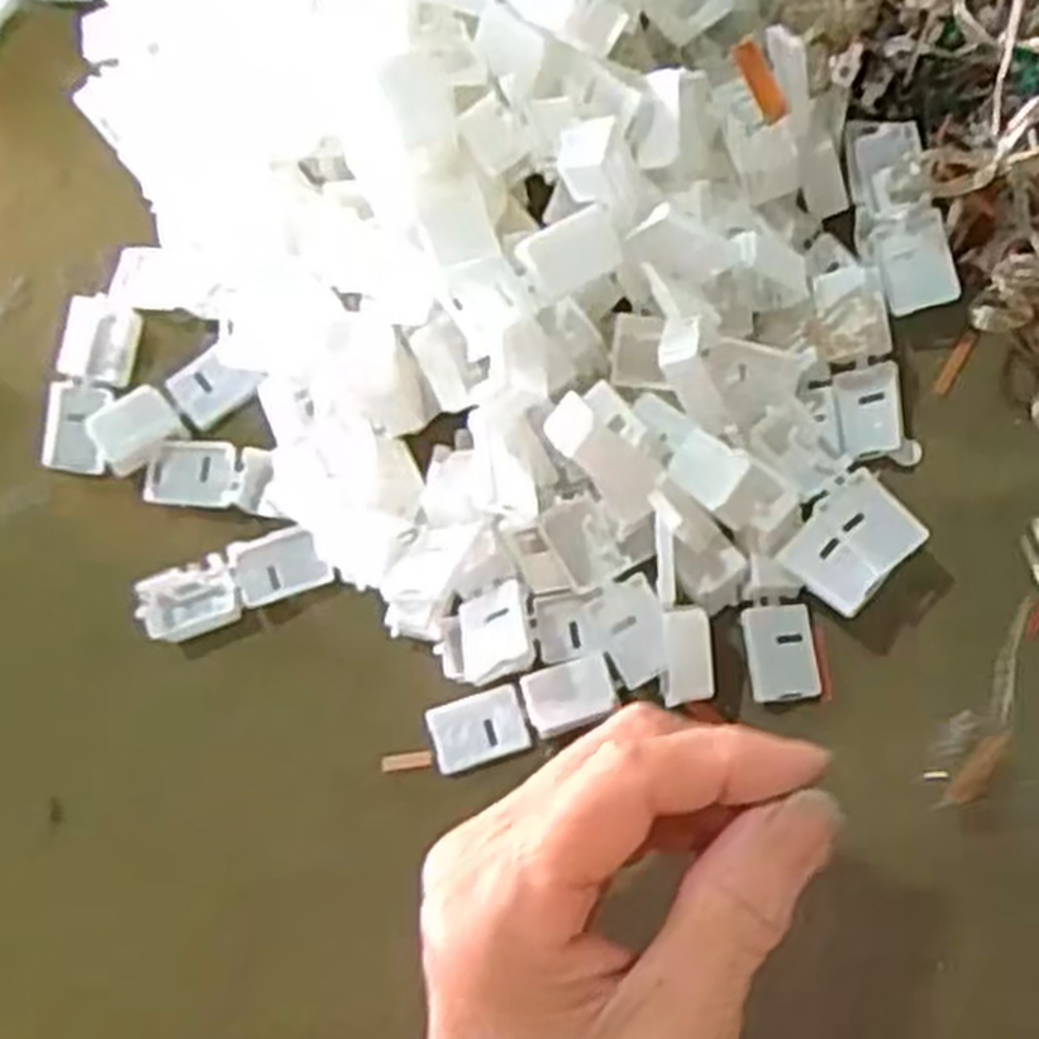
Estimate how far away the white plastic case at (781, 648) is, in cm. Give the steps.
Edge pixels: (772, 605), (789, 704)
True size: about 2.8 cm
Size in the image = sqrt((789 - 772)^2 + (704 - 605)^2) = 100 px
Focal length: about 1110 px
Distance from the camera = focal length * true size / size in the image = 1110 * 2.8 / 100 = 31.1 cm
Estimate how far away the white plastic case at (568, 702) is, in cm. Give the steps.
Edge pixels: (525, 712), (613, 680)
True size: about 2.6 cm
Size in the image = sqrt((613 - 525)^2 + (712 - 680)^2) = 94 px
Distance from the camera = focal length * true size / size in the image = 1110 * 2.6 / 94 = 30.7 cm
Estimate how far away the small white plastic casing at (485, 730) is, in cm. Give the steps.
Edge pixels: (431, 746), (525, 714)
True size: about 2.8 cm
Size in the image = sqrt((525 - 431)^2 + (746 - 714)^2) = 99 px
Distance from the camera = focal length * true size / size in the image = 1110 * 2.8 / 99 = 31.4 cm
